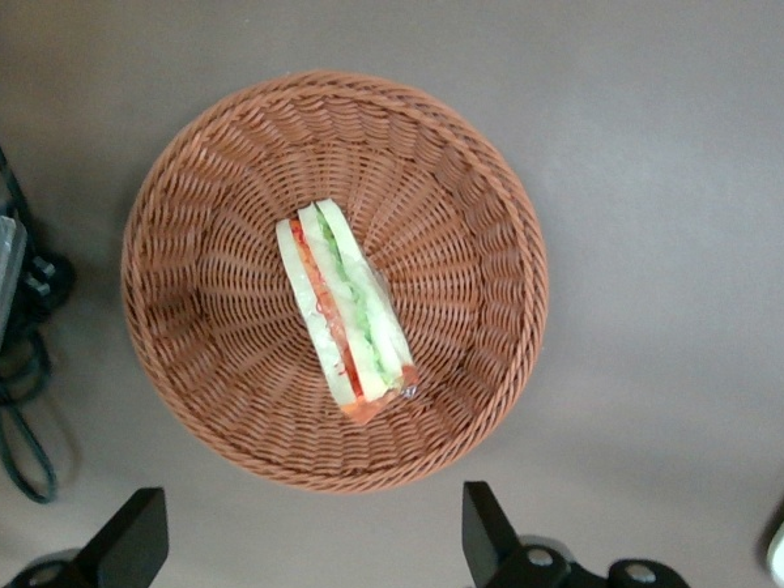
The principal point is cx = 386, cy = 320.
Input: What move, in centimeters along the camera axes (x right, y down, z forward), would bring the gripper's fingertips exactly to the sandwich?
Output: (0.1, -2.8, 12.5)
